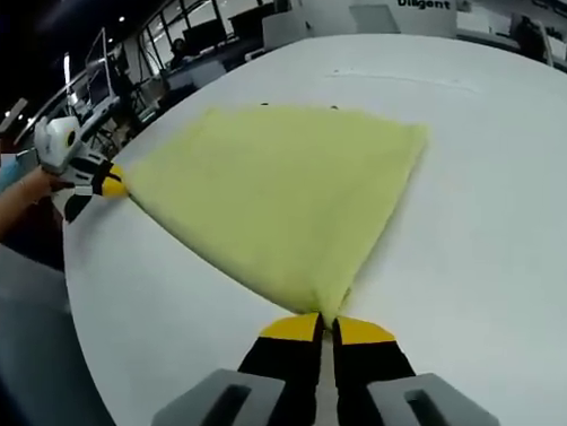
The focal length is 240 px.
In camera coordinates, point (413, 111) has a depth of 237mm.
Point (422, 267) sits 122mm from the camera.
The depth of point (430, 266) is 121mm.
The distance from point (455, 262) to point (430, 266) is 17mm.
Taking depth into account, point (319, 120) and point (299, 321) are 220mm apart.
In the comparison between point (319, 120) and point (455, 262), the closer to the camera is point (455, 262).
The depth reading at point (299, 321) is 99mm.
